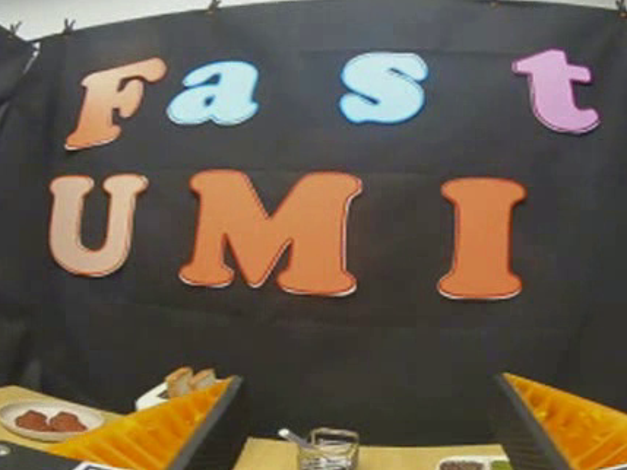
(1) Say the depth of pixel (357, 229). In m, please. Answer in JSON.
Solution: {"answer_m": 0.948}
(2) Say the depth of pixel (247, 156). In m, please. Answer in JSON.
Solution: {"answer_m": 1.017}
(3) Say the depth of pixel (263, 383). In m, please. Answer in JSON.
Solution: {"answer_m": 0.942}
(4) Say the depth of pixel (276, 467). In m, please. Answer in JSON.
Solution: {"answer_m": 0.756}
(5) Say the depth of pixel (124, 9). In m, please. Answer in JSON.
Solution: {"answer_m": 1.638}
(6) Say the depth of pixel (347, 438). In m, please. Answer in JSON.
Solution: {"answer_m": 0.866}
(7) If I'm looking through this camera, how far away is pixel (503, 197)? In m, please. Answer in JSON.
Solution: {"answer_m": 0.904}
